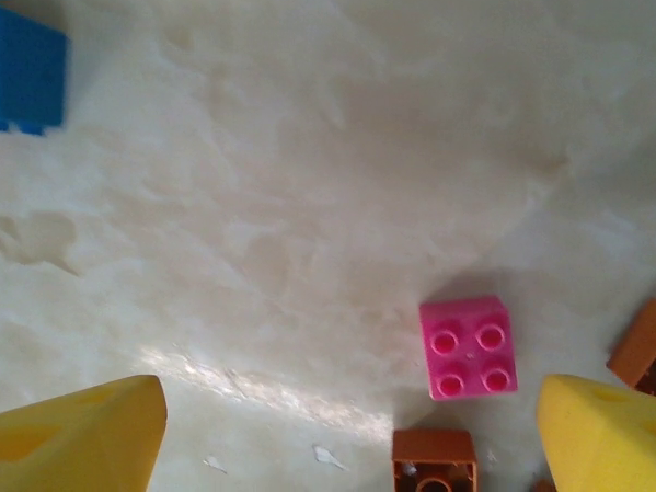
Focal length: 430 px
If the image were flipped top to bottom before planning, on which side, right or left, would the orange lego seen at 433,459 appear?
Answer:
right
Suppose the blue lego seen at 32,48 was accidentally set down in the orange lego seen at 433,459's spot. To return it, should it go right or left in this view?
Answer:
left
Sorting the blue lego seen at 32,48 and the orange lego seen at 433,459 by pixel row counted from the top, smallest first, which ends up first in the list: the orange lego seen at 433,459 or the blue lego seen at 32,48?
Answer:
the blue lego
If you faced the camera, which of your ears, right or left, would be nearer to the blue lego seen at 32,48?
Answer:
right
